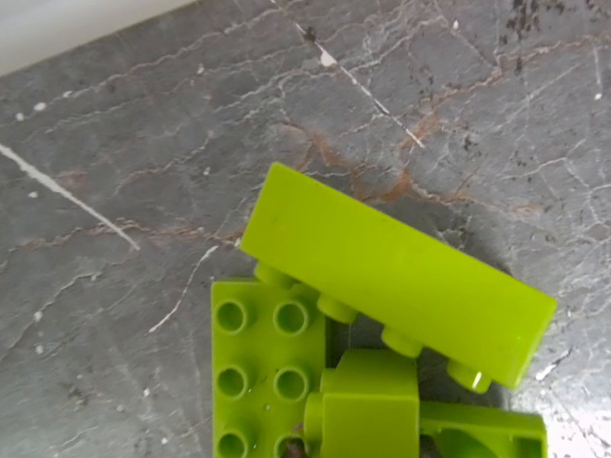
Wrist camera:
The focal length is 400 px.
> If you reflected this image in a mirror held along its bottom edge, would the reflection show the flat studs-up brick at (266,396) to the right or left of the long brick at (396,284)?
Left
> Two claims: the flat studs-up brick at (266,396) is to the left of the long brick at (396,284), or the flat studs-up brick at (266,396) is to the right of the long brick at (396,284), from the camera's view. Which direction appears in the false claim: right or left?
Right
